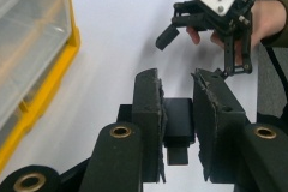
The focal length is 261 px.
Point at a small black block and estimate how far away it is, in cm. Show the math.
Location: (178, 121)
Edges: (178, 99), (178, 165)
Apparent size = 165 - 99 = 66 px
Real size: about 2.3 cm
Distance = focal length * real size / apparent size = 261 * 2.3 / 66 = 9.1 cm
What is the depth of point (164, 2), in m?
0.525
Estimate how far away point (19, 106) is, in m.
0.315
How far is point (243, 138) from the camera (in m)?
0.070
